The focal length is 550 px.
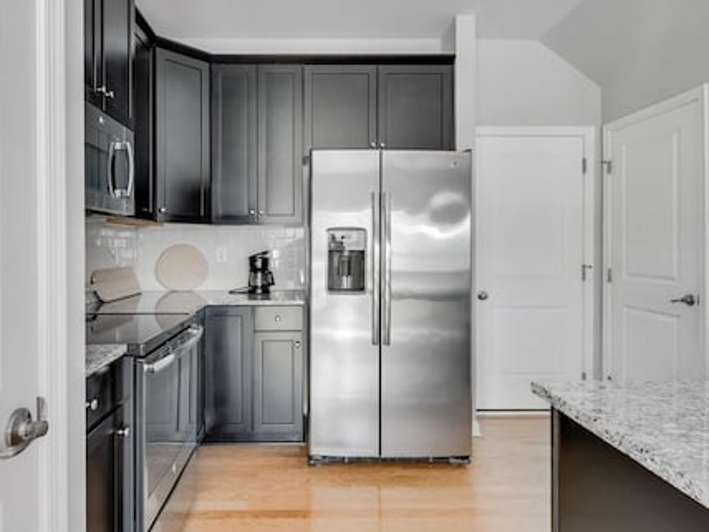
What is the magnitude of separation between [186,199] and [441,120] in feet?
5.65

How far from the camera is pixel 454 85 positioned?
11.7 feet

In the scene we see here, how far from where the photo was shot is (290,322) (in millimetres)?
3307

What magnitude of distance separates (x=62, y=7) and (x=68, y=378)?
716mm

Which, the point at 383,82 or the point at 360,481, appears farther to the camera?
the point at 383,82

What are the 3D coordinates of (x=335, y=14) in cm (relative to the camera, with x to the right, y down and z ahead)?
(-12, -156, 337)

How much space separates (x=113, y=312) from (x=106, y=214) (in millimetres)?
779

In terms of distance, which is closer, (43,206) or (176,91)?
(43,206)

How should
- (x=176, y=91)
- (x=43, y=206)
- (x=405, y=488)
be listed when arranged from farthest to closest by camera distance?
1. (x=176, y=91)
2. (x=405, y=488)
3. (x=43, y=206)

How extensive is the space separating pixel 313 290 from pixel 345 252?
272mm

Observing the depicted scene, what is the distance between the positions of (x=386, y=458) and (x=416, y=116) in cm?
211

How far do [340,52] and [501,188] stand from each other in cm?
149

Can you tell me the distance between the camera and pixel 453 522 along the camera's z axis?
2.44 m

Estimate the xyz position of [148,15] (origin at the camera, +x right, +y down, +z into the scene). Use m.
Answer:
(-1.30, -1.58, 3.35)

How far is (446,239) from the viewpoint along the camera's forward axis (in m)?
3.03

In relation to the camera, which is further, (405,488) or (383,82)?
(383,82)

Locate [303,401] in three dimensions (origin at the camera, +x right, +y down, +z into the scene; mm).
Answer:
(-310, 817, 3313)

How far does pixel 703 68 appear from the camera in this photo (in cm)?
289

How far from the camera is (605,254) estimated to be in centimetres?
394

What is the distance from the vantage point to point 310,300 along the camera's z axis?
300 centimetres

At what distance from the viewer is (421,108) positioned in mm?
3609

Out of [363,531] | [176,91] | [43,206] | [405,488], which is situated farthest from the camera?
[176,91]

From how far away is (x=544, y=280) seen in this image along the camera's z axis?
405cm
